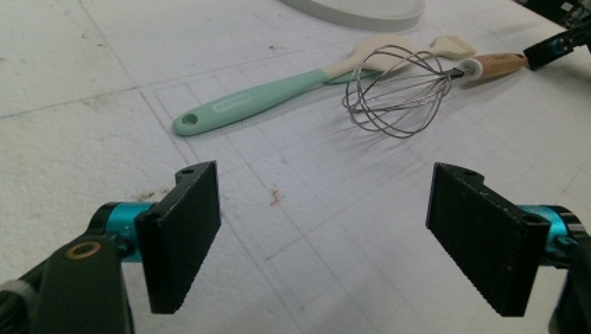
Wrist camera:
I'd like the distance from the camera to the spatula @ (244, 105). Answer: 17.2 cm from the camera.
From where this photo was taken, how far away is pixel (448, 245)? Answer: About 9.3 cm.
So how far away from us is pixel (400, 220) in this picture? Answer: Around 15.5 cm.
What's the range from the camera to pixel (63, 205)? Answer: Close to 12.0 cm.
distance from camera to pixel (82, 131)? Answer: I'd estimate 14.5 cm.
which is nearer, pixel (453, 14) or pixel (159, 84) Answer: Pixel (159, 84) is in front.
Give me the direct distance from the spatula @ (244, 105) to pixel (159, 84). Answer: The distance is about 5.4 cm.
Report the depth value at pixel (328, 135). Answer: Its depth is about 18.4 cm.
